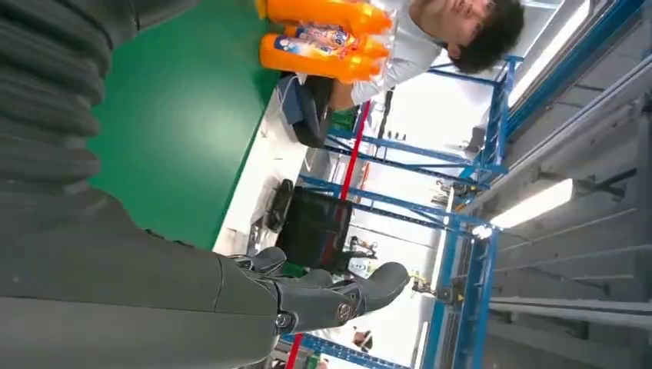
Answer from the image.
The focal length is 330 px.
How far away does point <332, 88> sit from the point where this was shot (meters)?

About 1.200 meters

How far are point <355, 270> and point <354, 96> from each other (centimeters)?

About 340.7 centimeters

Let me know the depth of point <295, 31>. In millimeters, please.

About 846 millimeters

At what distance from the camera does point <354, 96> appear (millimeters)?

About 1186 millimeters

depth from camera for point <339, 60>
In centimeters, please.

About 72.0 centimeters

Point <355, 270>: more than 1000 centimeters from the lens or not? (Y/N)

N

